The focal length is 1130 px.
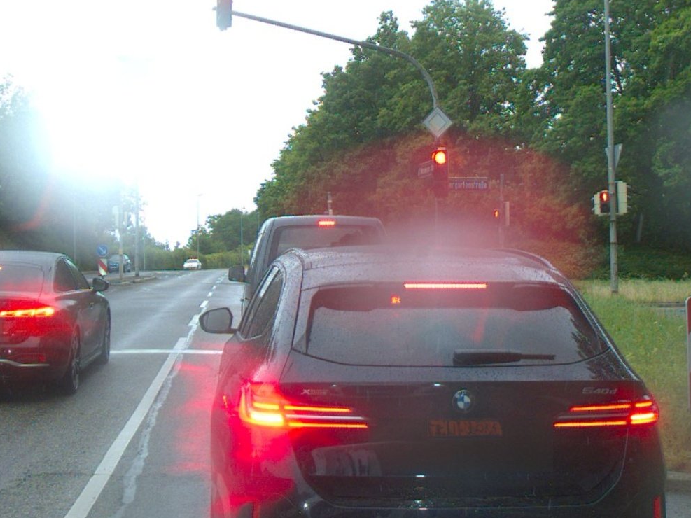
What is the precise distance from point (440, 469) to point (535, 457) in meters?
0.35

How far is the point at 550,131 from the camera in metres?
49.5

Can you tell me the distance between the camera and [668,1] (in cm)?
4623

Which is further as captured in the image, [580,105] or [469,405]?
[580,105]

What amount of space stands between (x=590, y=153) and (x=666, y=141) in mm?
4277

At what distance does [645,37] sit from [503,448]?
45.5 m

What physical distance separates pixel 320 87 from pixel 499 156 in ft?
56.6

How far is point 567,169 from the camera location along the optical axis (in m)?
50.4

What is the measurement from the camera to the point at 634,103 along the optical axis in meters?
45.6

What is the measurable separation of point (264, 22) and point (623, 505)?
1610 centimetres

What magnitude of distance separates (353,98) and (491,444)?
62974 millimetres

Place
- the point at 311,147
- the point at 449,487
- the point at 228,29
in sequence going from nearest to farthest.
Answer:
the point at 449,487, the point at 228,29, the point at 311,147

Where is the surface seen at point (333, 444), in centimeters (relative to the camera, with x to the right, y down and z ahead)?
(-4, 65, 418)

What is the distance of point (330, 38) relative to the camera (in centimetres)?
1984

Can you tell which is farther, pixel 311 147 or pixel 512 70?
pixel 311 147

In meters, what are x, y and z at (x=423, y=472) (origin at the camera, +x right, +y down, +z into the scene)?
(0.29, 0.75, 4.18)

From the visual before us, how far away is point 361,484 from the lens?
4204mm

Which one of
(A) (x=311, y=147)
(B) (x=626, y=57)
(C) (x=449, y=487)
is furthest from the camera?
(A) (x=311, y=147)

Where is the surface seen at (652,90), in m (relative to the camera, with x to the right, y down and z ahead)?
(12.35, -6.48, 46.08)

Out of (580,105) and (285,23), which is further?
(580,105)

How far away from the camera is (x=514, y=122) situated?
178ft

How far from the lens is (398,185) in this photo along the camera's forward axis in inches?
2287

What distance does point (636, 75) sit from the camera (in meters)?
47.0
